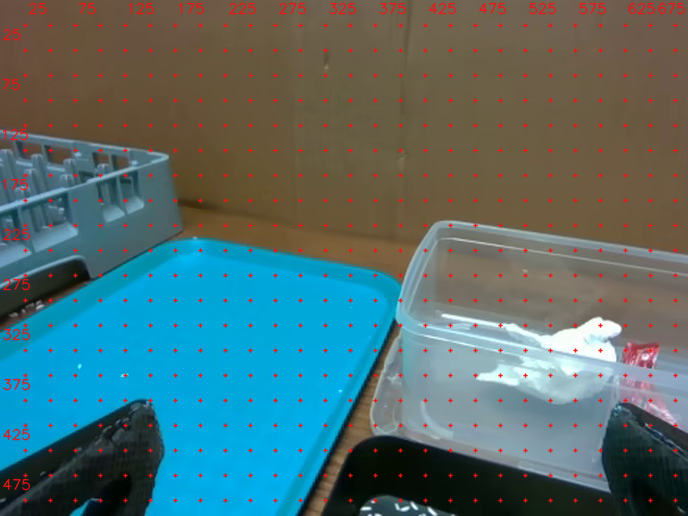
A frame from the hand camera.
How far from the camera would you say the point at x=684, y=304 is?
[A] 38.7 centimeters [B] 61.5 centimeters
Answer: A
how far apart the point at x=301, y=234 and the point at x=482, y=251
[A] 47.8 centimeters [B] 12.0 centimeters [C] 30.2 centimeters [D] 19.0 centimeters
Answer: C
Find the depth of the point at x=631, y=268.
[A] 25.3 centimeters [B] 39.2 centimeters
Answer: B
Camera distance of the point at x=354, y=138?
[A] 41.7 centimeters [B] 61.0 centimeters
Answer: B
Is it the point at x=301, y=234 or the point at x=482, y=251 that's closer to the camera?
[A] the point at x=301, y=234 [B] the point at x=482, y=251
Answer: B
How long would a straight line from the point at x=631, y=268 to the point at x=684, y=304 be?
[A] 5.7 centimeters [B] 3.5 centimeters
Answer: A
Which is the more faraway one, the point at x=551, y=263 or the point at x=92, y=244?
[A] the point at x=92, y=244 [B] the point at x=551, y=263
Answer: A
